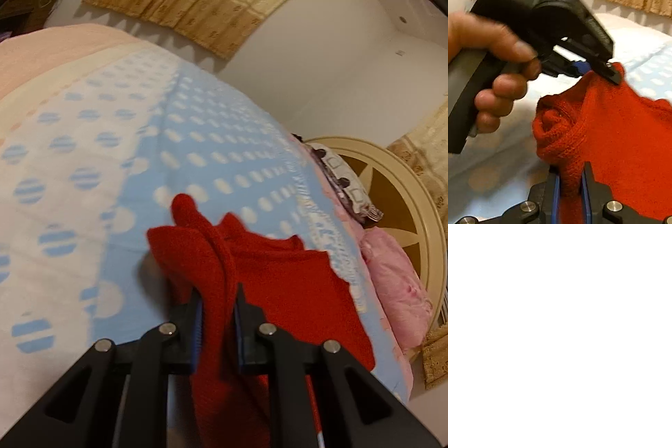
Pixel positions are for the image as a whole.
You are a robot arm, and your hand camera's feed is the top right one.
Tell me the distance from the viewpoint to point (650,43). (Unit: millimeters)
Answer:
Roughly 685 mm from the viewpoint.
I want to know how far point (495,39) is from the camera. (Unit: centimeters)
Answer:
Somewhere near 12.1 cm.
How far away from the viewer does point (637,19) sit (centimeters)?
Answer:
Roughly 191.3 cm.
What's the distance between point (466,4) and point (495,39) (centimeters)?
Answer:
Around 220.9 cm.
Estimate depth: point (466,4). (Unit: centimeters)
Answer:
Somewhere near 174.9 cm.
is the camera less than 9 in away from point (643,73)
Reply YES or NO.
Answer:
NO
